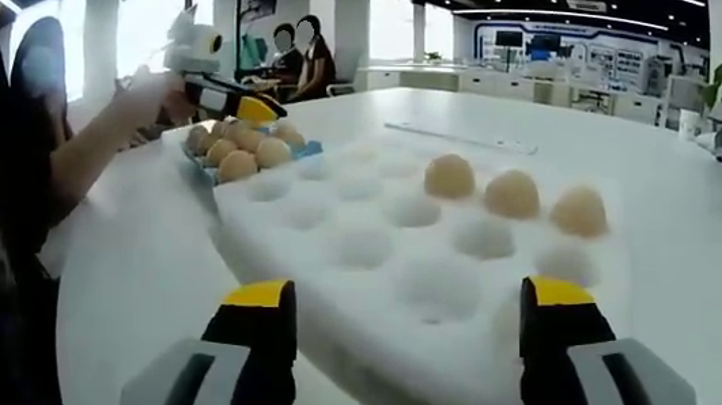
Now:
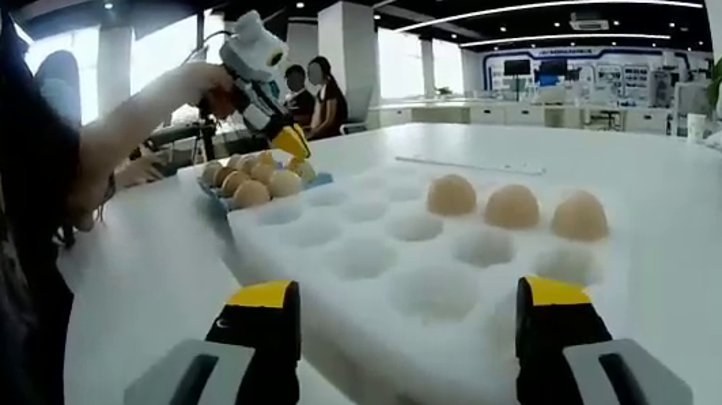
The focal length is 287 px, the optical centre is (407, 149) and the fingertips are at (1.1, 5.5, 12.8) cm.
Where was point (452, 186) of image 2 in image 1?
[451, 167]
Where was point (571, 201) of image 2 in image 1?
[572, 195]
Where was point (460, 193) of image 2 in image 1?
[459, 176]
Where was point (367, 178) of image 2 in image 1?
[359, 150]
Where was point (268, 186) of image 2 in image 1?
[255, 156]
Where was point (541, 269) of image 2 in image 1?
[543, 265]
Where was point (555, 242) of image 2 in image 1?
[555, 236]
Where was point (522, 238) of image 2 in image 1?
[523, 229]
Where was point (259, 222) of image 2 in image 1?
[246, 197]
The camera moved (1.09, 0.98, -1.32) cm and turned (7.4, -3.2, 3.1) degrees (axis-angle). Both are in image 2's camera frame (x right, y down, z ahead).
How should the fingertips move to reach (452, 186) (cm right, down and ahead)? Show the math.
Match in image 1: (451, 167)
Lens distortion: small
Corrected for the turn = (451, 167) rotated by (-7.4, 3.2, -3.1) degrees = (470, 202)
Disparity in x = 470 − 452 = 18 px
Pixels from centre = 470 − 407 = 63 px
Depth = (focal length × move right − pixels from centre × move ahead) ÷ disparity = (287 × 1.09 − 63 × (-1.32)) ÷ 18 = (312.83 − (-83.16)) ÷ 18 = 395.99 ÷ 18 = 22.0 cm
Right of the camera = (x − centre x) × depth ÷ focal length = (452 − 407) × 22.0 ÷ 287 = 3.4 cm
Down from the camera = (y − centre y) × depth ÷ focal length = (186 − 149) × 22.0 ÷ 287 = 2.8 cm
Offset = (right, down, depth) − fingertips = (3.4, 2.8, 22.0) − (1.1, 5.5, 12.8) = (2.3, -2.7, 9.2) cm
If I closed now, would that point be between the fingertips? no
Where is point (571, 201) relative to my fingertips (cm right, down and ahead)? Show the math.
Match in image 1: (572, 195)
Lens distortion: significant, but it mostly cancels in the depth
Corrected for the turn = (572, 195) rotated by (-7.4, 3.2, -3.1) degrees = (603, 226)
Disparity in x = 603 − 571 = 32 px
Pixels from centre = 603 − 407 = 196 px
Depth = (focal length × move right − pixels from centre × move ahead) ÷ disparity = (287 × 1.09 − 196 × (-1.32)) ÷ 32 = (312.83 − (-258.72)) ÷ 32 = 571.55 ÷ 32 = 17.9 cm
Right of the camera ≈ 11.7 cm
Down from the camera ≈ 3.7 cm
Offset = (right, down, depth) − fingertips = (11.7, 3.7, 17.9) − (1.1, 5.5, 12.8) = (10.6, -1.8, 5.1) cm
If I closed now, would that point be between the fingertips? no
